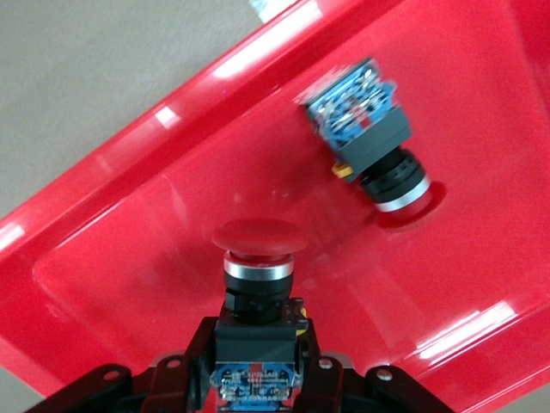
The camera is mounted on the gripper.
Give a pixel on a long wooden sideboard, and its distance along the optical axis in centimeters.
There isn't a long wooden sideboard in this view.
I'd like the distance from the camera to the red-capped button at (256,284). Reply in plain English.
The red-capped button at (256,284) sits about 13 cm away.
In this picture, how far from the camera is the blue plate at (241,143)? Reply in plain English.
The camera can't see the blue plate from here.
